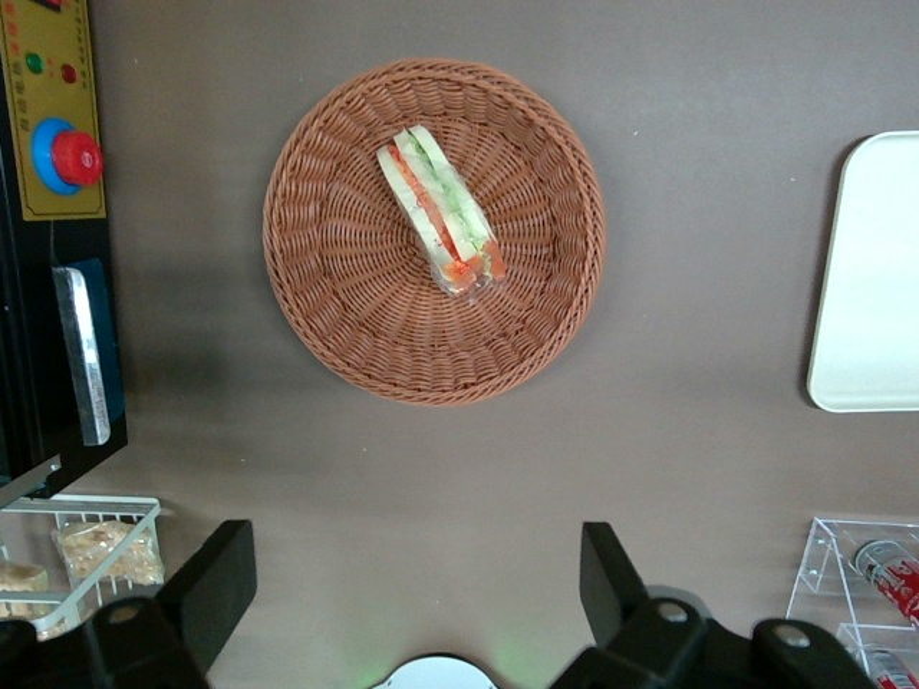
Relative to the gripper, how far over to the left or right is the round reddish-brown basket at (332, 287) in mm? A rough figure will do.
left by 111

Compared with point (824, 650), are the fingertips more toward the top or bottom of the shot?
Top.

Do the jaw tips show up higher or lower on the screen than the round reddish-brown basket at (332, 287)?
Lower.

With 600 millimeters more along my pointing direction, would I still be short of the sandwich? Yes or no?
No.

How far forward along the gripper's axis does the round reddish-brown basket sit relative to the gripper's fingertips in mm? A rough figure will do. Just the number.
382

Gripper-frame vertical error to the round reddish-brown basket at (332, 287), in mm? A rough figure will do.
up by 51

